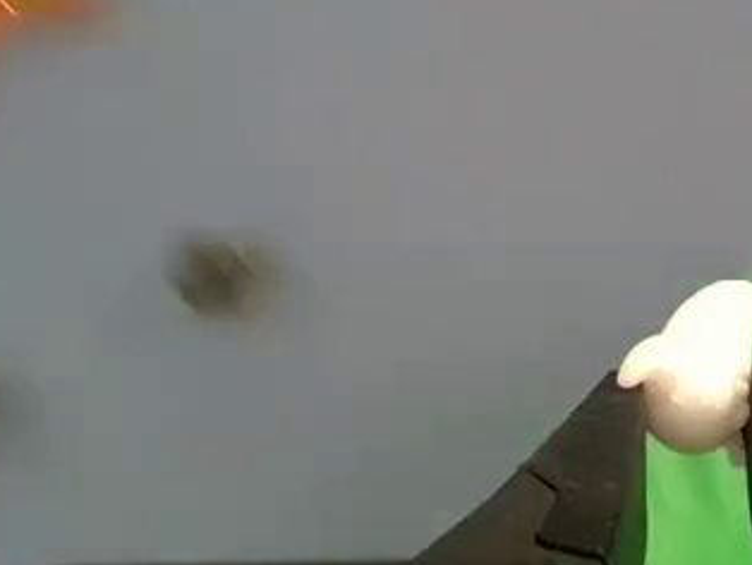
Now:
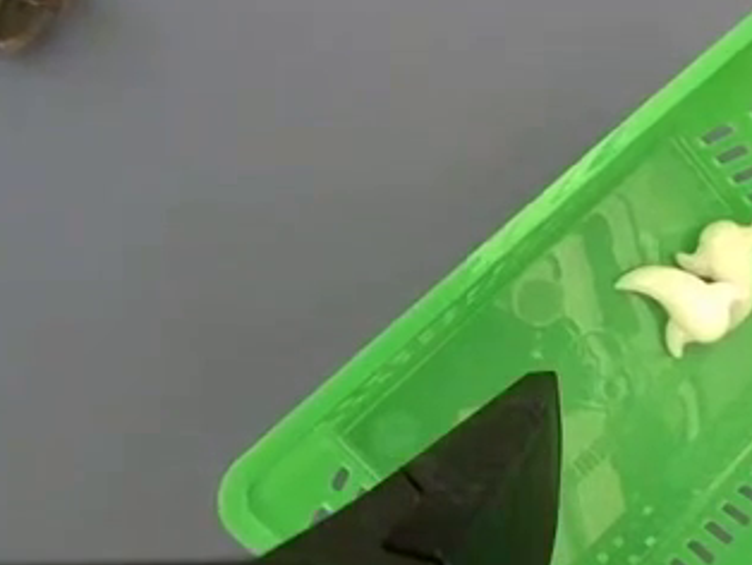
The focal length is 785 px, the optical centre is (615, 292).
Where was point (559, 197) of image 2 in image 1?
hidden
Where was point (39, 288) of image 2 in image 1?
[228, 500]
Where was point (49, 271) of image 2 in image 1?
[235, 486]
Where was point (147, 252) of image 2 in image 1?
[308, 467]
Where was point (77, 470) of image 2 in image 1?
out of view
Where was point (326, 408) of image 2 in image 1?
out of view
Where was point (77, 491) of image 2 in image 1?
out of view
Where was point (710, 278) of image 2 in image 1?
out of view
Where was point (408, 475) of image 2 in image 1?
on the gripper
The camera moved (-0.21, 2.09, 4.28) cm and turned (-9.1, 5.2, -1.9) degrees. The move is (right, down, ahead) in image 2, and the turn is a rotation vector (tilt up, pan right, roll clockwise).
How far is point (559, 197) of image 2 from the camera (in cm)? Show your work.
Match in image 1: hidden, so can't triangulate
Depth ≈ 15.0 cm
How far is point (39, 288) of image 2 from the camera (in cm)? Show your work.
Match in image 1: (228, 500)
Lens distortion: too large to triangulate
Depth ≈ 17.3 cm
